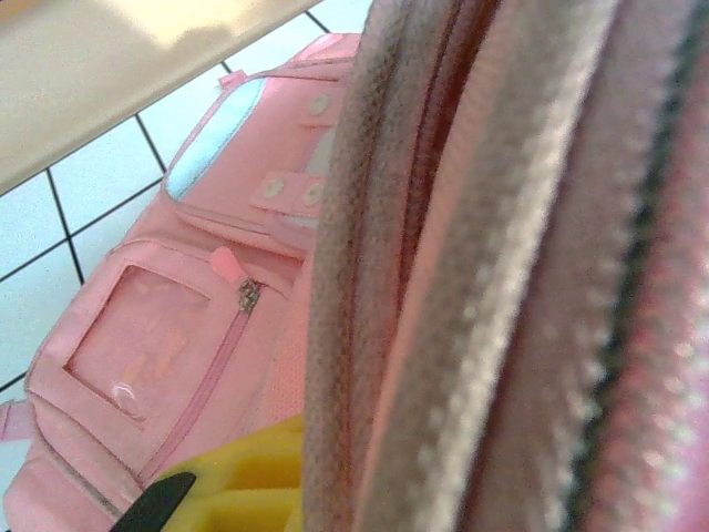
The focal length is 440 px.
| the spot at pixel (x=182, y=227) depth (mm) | 299 |
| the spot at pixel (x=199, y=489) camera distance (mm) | 60 |
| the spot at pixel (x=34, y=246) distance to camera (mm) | 381 |
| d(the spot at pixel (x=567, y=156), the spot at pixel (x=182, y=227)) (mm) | 285 |
